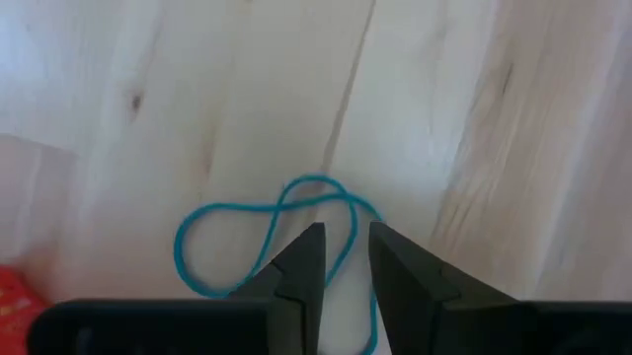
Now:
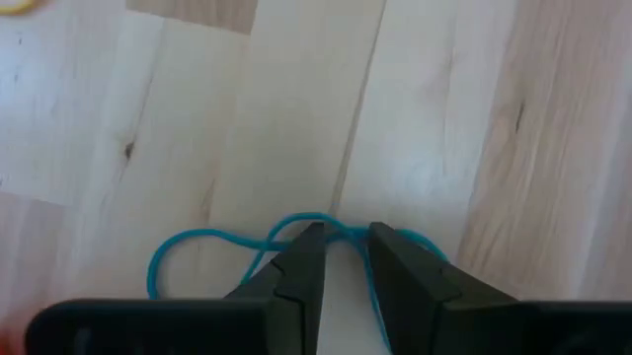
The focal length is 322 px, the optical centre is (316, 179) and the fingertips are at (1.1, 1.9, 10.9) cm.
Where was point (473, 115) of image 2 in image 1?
[462, 82]
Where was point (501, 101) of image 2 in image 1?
[489, 68]
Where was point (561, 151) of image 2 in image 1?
[542, 116]
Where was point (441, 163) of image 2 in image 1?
[428, 129]
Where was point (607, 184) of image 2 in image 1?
[581, 151]
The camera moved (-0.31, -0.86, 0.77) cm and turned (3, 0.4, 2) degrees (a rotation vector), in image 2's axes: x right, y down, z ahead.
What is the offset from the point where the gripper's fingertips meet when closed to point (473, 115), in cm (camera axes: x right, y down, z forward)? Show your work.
Match in image 1: (462, 82)
Lens distortion: small
Corrected for the turn = (462, 82) rotated by (-3, -0.4, -2) degrees = (454, 96)
Parallax in x = 454 - 473 = -19 px
Pixels from centre = 454 - 316 = 138 px
Depth = (focal length · move right - pixels from centre · move ahead) / parallax = (322 · (-0.31) - 138 · 0.77) / (-19) = (-99.82 - 106.26) / (-19) = -206.08 / (-19) = 10.8 cm
Right of the camera = (x - centre x) · depth / focal length = (473 - 316) · 10.8 / 322 = 5.3 cm
Down from the camera = (y - centre y) · depth / focal length = (115 - 179) · 10.8 / 322 = -2.1 cm
From the fingertips = (right, down, depth) - fingertips = (5.3, -2.1, 10.8) - (1.1, 1.9, 10.9) = (4.2, -4.0, -0.1) cm
Between the fingers? no
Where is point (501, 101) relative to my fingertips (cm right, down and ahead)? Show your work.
Match in image 1: (489, 68)
Lens distortion: small
Corrected for the turn = (489, 68) rotated by (-3, -0.4, -2) degrees = (480, 81)
Parallax in x = 480 - 501 = -21 px
Pixels from centre = 480 - 316 = 164 px
Depth = (focal length · move right - pixels from centre · move ahead) / parallax = (322 · (-0.31) - 164 · 0.77) / (-21) = (-99.82 - 126.28) / (-21) = -226.1 / (-21) = 10.8 cm
Right of the camera = (x - centre x) · depth / focal length = (501 - 316) · 10.8 / 322 = 6.2 cm
Down from the camera = (y - centre y) · depth / focal length = (101 - 179) · 10.8 / 322 = -2.6 cm
From the fingertips = (right, down, depth) - fingertips = (6.2, -2.6, 10.8) - (1.1, 1.9, 10.9) = (5.1, -4.5, -0.1) cm
Between the fingers? no
